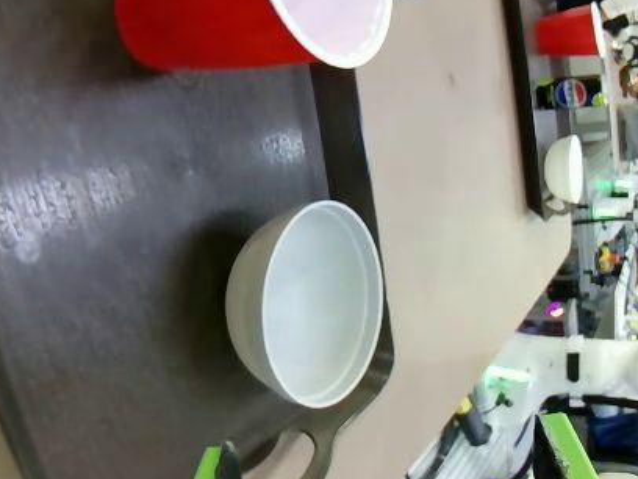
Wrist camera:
- the surface at [366, 86] vs the surface at [196, 154] farther: the surface at [366, 86]
- estimated 3D distance, the surface at [204, 215] to the surface at [416, 213]: 0.265 m
- the bowl at [310, 301] observed depth: 0.357 m
- distance from camera to the surface at [136, 86]: 0.263 m
- the surface at [530, 166] observed depth: 0.831 m
- distance the bowl at [310, 301] to the surface at [136, 86]: 0.170 m
